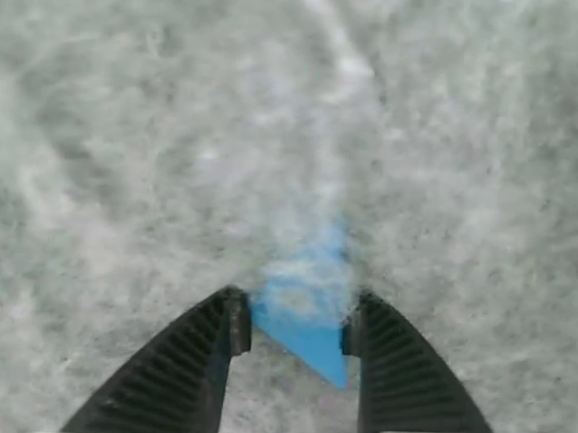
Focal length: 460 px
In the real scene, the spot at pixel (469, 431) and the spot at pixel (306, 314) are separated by 48 mm, point to point.
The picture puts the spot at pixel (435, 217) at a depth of 105 mm.
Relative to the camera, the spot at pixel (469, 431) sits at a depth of 79 mm.
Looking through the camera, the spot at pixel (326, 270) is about 112 mm away.
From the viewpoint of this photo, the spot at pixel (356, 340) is 113 mm away.
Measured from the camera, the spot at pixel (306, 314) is 117 mm away.
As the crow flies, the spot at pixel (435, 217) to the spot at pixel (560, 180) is 27 mm.
